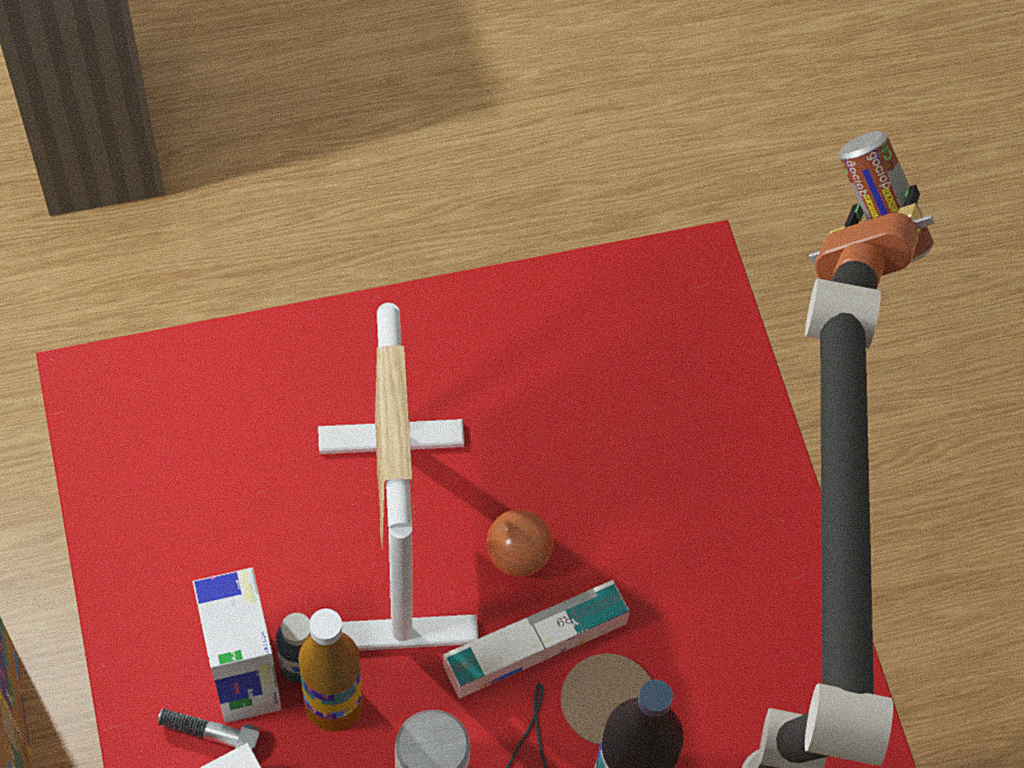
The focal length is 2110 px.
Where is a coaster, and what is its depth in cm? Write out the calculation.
Pixel: (599, 692)
Opposite edges: (570, 725), (625, 657)
Apparent size = √((625 − 570)² + (725 − 657)²) = 87 px
True size ≈ 9.5 cm
Distance from the camera = focal length × true size / apparent size = 2110 × 9.5 / 87 = 230.4 cm
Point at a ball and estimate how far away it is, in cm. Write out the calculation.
Pixel: (519, 542)
Opposite edges: (520, 509), (520, 575)
Apparent size = 575 − 509 = 66 px
True size ≈ 7.0 cm
Distance from the camera = focal length × true size / apparent size = 2110 × 7.0 / 66 = 223.8 cm
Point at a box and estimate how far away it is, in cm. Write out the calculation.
Pixel: (238, 645)
Opposite edges: (208, 652), (268, 638)
Apparent size = √((268 − 208)² + (652 − 638)²) = 62 px
True size ≈ 5.9 cm
Distance from the camera = focal length × true size / apparent size = 2110 × 5.9 / 62 = 200.8 cm
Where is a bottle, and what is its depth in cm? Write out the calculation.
Pixel: (643, 731)
Opposite edges: (606, 724), (681, 724)
Apparent size = 681 − 606 = 75 px
True size ≈ 7.1 cm
Distance from the camera = focal length × true size / apparent size = 2110 × 7.1 / 75 = 199.7 cm
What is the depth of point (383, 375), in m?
2.05
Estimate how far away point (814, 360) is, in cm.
341.3
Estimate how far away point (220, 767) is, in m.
2.09
